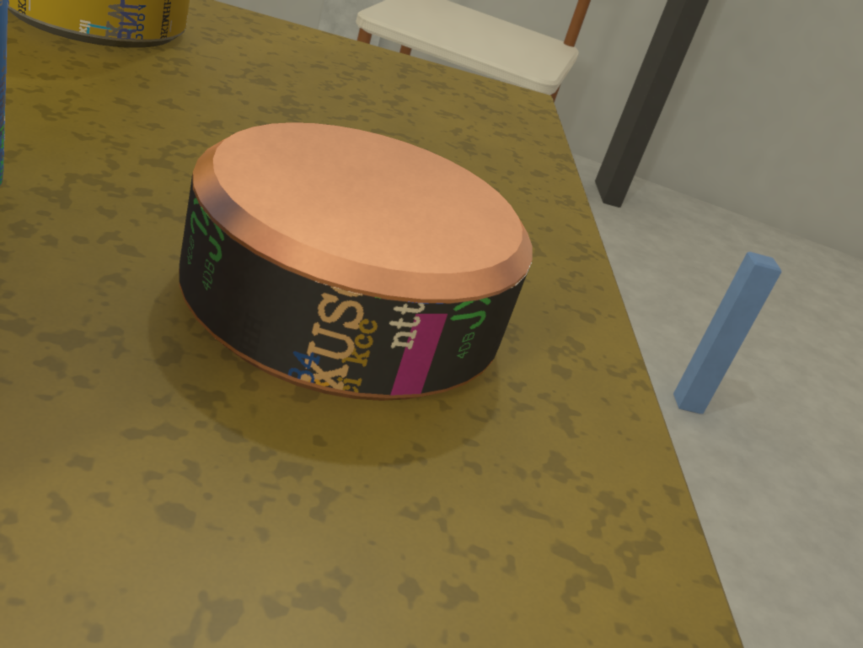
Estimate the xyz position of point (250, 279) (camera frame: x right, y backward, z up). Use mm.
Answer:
(-38, -189, 9)

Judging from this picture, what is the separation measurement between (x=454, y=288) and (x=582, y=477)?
53 millimetres

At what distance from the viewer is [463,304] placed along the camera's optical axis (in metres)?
0.194

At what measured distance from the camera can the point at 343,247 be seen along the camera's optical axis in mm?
188

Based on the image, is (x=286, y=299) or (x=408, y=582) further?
(x=286, y=299)

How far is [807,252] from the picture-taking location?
2742mm

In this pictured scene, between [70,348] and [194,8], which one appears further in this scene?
[194,8]

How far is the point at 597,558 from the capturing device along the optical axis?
0.596 ft

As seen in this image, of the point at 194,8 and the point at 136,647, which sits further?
the point at 194,8

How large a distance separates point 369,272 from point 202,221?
0.041 metres

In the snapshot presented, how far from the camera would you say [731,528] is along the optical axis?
58.67 inches

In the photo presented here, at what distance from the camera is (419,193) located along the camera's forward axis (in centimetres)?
22.3

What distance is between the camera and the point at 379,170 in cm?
22.9

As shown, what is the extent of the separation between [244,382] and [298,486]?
0.033 meters

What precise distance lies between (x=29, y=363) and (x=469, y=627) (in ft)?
0.343

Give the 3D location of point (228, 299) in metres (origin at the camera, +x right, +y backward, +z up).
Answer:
(-0.045, -0.195, 0.005)

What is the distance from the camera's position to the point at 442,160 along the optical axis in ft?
0.809
